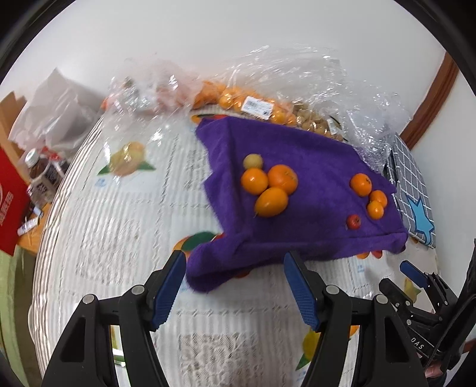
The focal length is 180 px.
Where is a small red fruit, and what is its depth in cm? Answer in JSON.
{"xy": [353, 222], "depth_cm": 22.6}
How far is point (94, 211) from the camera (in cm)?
17.8
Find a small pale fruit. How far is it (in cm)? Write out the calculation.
Location: (253, 161)
Edge pixels: (243, 161), (263, 161)
Span in pixels = 263 - 243 = 20 px
True span ≈ 2.6 cm
Depth = focal length × true span / span in pixels = 180 × 2.6 / 20 = 23.4 cm
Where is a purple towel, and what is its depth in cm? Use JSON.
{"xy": [297, 167], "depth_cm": 28.2}
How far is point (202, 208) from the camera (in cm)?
21.2
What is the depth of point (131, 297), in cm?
6.4
